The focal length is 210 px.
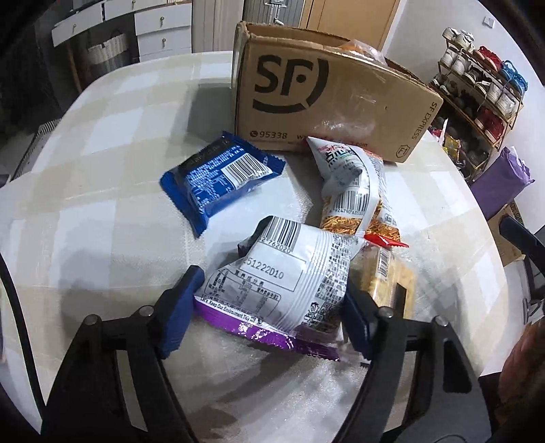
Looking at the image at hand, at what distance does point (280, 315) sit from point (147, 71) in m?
0.471

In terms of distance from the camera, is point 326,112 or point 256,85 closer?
point 256,85

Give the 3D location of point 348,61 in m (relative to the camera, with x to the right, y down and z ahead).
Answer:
(0.060, -0.112, 0.115)

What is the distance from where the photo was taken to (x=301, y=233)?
10.6 cm

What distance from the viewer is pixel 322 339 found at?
0.297 ft

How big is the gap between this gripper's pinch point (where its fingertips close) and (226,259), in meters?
0.030

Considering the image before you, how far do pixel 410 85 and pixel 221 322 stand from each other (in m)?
0.227

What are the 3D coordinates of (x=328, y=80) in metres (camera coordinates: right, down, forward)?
(0.046, -0.100, 0.130)

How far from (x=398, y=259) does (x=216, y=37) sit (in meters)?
1.485

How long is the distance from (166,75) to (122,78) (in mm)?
120

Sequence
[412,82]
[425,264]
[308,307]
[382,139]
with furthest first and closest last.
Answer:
[382,139]
[425,264]
[412,82]
[308,307]

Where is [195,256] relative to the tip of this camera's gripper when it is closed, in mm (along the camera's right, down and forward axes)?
(-50, -5, 7)

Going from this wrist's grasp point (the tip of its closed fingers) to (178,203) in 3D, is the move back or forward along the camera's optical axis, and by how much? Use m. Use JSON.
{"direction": "forward", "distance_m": 0.024}

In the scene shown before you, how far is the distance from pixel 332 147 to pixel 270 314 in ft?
0.436

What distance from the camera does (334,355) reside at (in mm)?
87

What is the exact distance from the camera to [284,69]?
0.398 ft

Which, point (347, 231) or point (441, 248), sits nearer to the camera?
point (347, 231)

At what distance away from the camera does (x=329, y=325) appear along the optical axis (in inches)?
3.54

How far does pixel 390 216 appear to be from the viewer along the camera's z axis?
0.144 m

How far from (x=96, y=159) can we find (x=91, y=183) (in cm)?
3.7

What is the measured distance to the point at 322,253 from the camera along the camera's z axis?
0.335 ft

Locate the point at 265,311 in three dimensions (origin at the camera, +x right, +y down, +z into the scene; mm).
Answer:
(-1, 47, 93)

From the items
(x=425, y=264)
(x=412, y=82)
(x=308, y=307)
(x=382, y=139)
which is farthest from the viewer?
(x=382, y=139)

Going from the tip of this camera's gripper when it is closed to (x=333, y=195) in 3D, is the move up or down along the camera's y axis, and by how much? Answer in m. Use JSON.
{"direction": "up", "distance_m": 0.048}

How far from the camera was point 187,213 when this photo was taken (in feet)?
0.493

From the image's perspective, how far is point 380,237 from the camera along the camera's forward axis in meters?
0.145

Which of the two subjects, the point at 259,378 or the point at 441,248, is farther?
the point at 441,248
